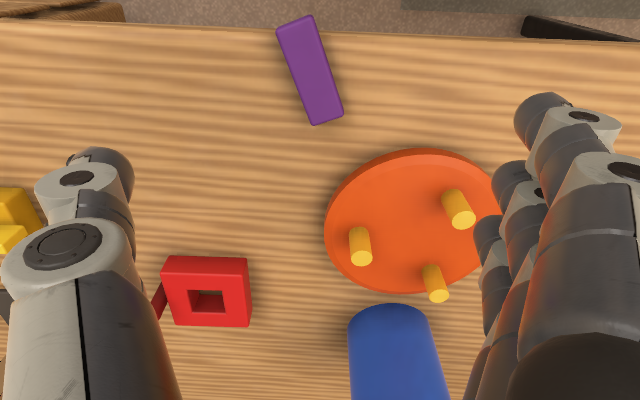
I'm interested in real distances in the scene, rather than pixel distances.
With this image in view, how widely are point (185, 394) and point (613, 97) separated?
67.3 cm

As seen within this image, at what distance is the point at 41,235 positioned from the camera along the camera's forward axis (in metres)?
0.095

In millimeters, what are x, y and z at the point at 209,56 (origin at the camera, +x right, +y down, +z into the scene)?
(-88, -115, 283)

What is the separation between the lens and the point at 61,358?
0.068 m

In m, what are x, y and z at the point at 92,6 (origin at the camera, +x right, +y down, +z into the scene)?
(-0.487, -0.415, 0.759)

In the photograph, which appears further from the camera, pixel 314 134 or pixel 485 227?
pixel 314 134

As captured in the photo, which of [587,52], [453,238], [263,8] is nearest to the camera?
[587,52]

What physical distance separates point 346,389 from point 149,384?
0.563m

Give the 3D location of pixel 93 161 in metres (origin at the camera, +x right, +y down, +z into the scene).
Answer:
(-0.088, -0.015, 0.137)

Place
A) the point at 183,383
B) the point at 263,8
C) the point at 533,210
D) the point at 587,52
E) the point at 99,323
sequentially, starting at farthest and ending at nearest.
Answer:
the point at 263,8 > the point at 183,383 > the point at 587,52 > the point at 533,210 > the point at 99,323

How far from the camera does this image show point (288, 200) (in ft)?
1.181

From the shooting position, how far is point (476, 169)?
317 mm

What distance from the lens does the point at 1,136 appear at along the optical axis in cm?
32.4

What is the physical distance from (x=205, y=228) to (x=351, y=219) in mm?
158

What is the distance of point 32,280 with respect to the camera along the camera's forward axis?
0.277ft

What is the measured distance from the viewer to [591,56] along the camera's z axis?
28.1cm

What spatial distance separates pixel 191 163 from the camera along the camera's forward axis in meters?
0.337

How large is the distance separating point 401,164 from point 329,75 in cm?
9.9

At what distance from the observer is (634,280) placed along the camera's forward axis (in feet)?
0.171

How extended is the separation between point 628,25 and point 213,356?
125.7 cm

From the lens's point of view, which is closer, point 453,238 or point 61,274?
point 61,274

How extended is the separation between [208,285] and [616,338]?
385 millimetres

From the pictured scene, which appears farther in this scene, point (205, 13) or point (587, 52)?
point (205, 13)
